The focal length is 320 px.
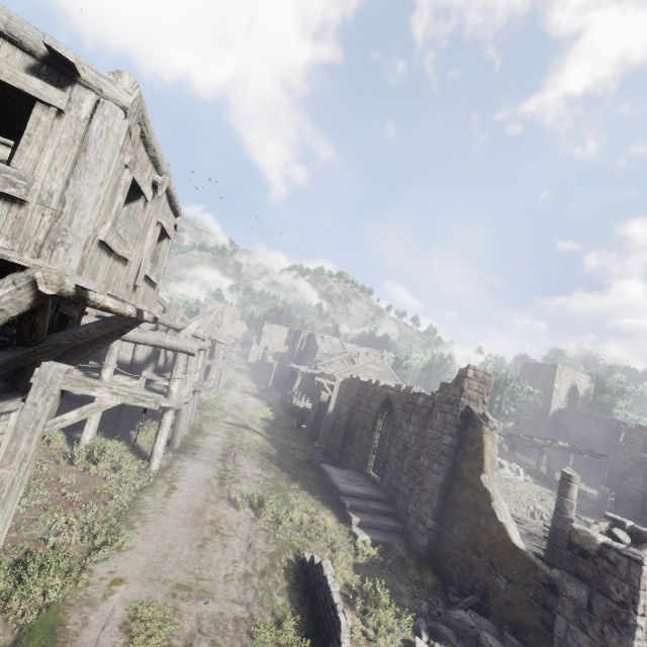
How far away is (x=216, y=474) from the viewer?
12.7 metres

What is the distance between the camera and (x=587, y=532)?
6961 mm

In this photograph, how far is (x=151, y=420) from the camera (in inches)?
674

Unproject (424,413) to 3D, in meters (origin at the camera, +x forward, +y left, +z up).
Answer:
(13.73, -4.27, -3.84)

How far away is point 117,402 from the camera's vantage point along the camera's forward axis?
14.9ft

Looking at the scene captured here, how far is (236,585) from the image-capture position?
24.5ft

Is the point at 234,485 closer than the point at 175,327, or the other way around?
the point at 234,485

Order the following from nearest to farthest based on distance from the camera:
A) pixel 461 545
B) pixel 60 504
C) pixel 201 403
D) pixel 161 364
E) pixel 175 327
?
pixel 60 504
pixel 461 545
pixel 175 327
pixel 161 364
pixel 201 403

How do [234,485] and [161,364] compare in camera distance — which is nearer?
[234,485]

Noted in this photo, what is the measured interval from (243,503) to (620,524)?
1013 centimetres

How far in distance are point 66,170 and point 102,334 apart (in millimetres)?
4081

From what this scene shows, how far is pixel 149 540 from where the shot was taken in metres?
8.05

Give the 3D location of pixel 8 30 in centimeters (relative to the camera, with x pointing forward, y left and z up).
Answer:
(411, 400, 372)

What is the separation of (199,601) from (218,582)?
0.65 meters

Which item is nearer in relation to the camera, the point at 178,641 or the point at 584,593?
the point at 178,641

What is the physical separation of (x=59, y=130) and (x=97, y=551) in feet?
28.4

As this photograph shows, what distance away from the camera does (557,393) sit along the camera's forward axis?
34594mm

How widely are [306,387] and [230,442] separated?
20.9 meters

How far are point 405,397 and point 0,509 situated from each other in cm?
1374

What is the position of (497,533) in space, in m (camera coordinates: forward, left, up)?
(9.15, -4.93, -5.93)

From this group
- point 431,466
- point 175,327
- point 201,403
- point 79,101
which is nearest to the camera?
point 79,101

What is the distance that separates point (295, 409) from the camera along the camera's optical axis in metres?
36.3

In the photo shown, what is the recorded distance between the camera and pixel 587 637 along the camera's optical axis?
6477mm
